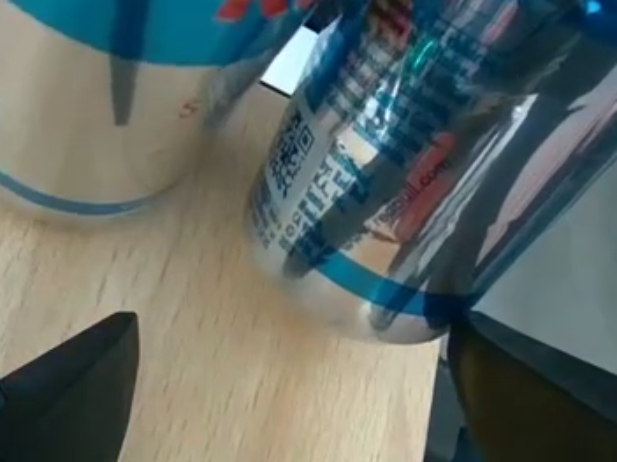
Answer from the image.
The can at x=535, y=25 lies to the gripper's right.
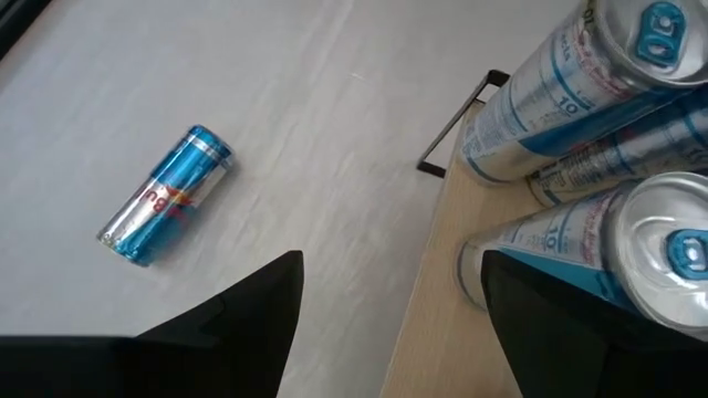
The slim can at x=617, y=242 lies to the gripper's right.
